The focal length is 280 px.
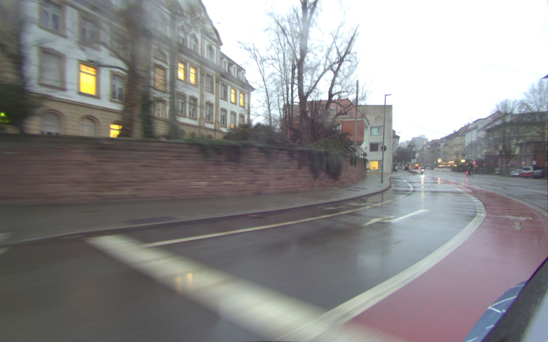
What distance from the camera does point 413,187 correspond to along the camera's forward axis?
22655 millimetres

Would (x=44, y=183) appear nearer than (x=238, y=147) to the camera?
Yes

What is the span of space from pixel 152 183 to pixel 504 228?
37.6 feet

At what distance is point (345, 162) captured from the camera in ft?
70.2

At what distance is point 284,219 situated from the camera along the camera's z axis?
15.1 meters

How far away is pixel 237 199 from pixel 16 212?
23.8ft

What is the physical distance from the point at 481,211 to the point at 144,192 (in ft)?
41.9

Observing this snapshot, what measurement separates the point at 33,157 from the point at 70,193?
1615 mm

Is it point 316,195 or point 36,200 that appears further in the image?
point 316,195

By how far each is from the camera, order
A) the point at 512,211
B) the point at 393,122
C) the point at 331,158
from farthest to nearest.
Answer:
the point at 393,122, the point at 331,158, the point at 512,211

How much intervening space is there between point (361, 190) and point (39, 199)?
53.9ft

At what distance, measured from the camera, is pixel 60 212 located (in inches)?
333

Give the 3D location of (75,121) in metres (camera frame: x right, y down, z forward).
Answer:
(-16.93, -3.90, 24.61)

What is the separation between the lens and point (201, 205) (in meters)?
10.4

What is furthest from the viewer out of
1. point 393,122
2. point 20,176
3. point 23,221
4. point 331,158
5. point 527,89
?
point 393,122

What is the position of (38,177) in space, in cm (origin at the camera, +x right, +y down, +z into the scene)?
(-795, 32, 973)

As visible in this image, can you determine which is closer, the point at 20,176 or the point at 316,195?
the point at 20,176

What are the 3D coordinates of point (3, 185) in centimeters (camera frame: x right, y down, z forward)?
(-884, 58, 939)

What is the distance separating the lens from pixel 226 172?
508 inches

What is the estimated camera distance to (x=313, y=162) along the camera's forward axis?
55.5 feet

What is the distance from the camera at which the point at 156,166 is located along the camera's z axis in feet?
37.1

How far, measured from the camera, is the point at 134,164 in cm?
1090

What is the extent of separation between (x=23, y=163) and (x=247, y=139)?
9.18m
